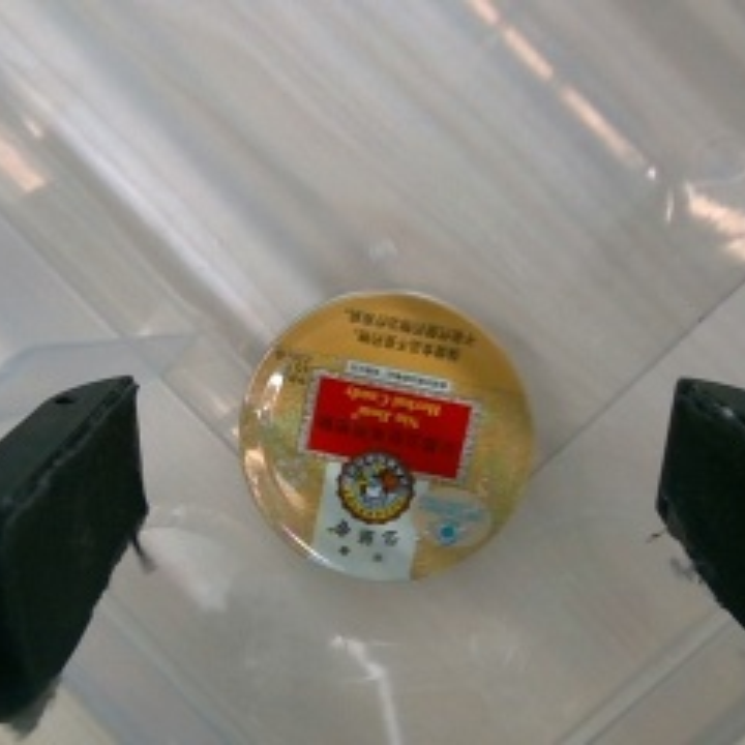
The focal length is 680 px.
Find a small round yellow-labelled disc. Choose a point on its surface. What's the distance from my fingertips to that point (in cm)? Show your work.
Where the fingertips would meet: at (396, 411), depth: about 11.2 cm
Small round yellow-labelled disc: at (386, 417), depth: about 15.3 cm
Forward = object depth - fingertip depth = 15.3 - 11.2 = 4.1 cm
Right of the fingertips: about 0.1 cm
Down from the fingertips: about 0.4 cm
Straight-line distance = sqrt(forward^2 + right^2 + down^2) = sqrt(4.1^2 + 0.1^2 + 0.4^2) = 4.1 cm
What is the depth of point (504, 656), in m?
0.189
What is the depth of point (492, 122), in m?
0.175
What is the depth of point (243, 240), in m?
0.182
